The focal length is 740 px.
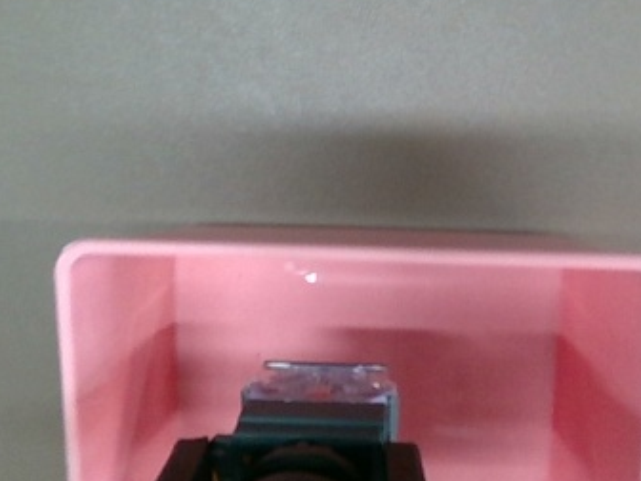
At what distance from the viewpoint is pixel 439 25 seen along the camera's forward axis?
0.746 feet

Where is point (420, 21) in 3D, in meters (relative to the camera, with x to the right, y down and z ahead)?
(0.031, -0.068, 0.228)

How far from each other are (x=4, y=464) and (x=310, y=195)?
14.4 cm

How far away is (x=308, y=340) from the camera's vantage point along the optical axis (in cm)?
24.5

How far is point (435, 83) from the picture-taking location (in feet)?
0.756

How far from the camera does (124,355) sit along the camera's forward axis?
0.207 metres

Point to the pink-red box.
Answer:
[365, 260]

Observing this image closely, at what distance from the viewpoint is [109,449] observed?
0.199 m

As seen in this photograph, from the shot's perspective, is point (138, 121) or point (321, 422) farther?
point (138, 121)

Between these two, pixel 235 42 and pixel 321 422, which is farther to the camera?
pixel 235 42

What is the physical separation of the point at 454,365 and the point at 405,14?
0.375 feet

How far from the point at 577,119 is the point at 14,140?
0.597 ft

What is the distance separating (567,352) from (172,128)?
0.145 m

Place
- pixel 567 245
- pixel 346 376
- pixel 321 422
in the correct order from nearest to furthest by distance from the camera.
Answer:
pixel 321 422, pixel 346 376, pixel 567 245

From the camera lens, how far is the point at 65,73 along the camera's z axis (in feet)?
0.785

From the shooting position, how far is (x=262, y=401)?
170 millimetres

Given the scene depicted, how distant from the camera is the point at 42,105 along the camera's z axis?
0.242 metres

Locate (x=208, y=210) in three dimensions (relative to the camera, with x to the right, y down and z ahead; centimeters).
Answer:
(-3.6, -1.0, 24.3)
